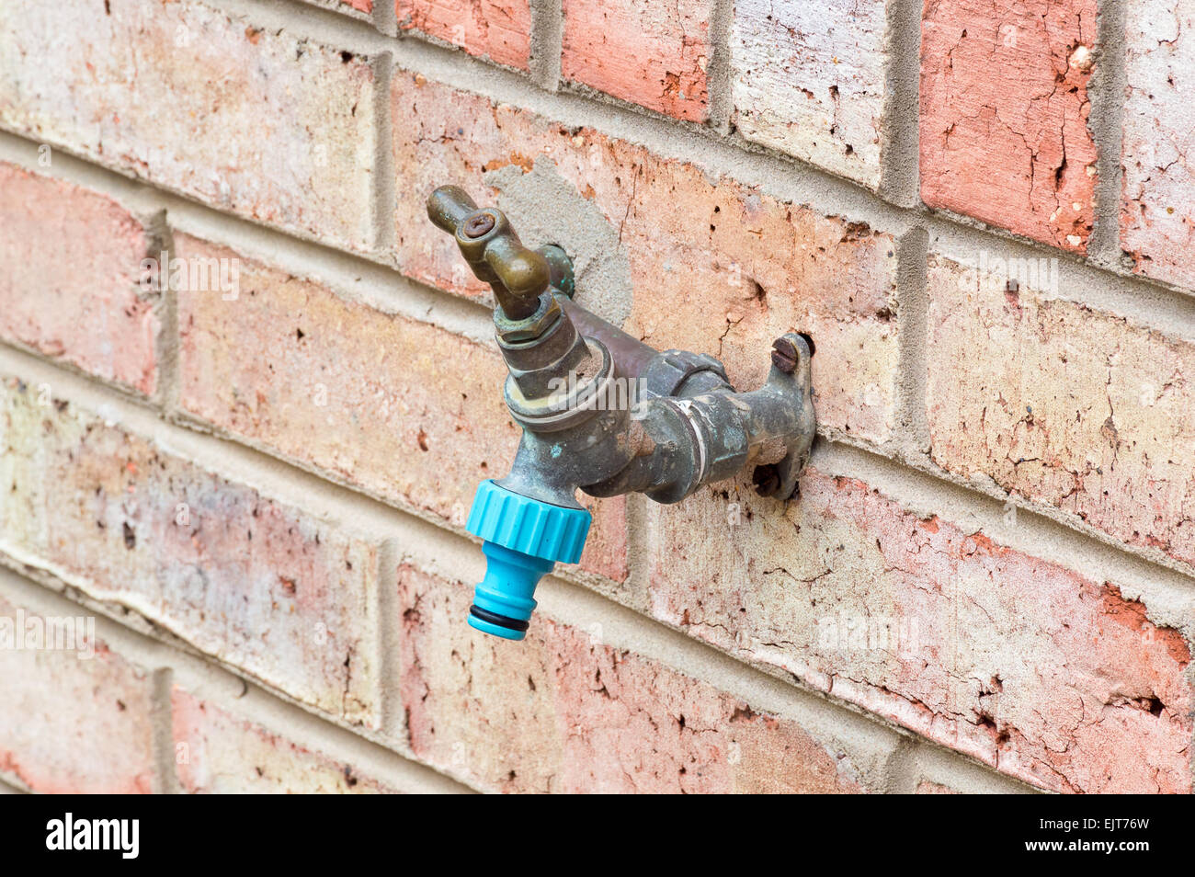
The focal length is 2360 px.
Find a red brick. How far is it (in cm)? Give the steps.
Location: (673, 251)
Edges: (397, 126), (895, 344)
Span in the image = √((895 − 397)² + (344 − 126)²) = 544 px
Physical span ≈ 18.7 cm
Distance from the camera = focal length × physical span / span in the image = 2360 × 18.7 / 544 = 81.1 cm
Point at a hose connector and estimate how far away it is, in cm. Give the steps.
Location: (518, 553)
Edges: (494, 634), (537, 499)
Span in the image = √((537 − 494)² + (634 − 499)²) = 142 px
Physical span ≈ 4.5 cm
Distance from the camera = focal length × physical span / span in the image = 2360 × 4.5 / 142 = 74.8 cm
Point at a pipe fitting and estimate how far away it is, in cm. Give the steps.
Location: (604, 415)
Edges: (428, 211), (787, 498)
Span in the image = √((787 − 428)² + (498 − 211)²) = 460 px
Physical span ≈ 14.4 cm
Distance from the camera = focal length × physical span / span in the image = 2360 × 14.4 / 460 = 73.9 cm
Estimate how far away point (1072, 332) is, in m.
0.725
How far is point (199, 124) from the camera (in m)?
0.945
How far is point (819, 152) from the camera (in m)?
0.769
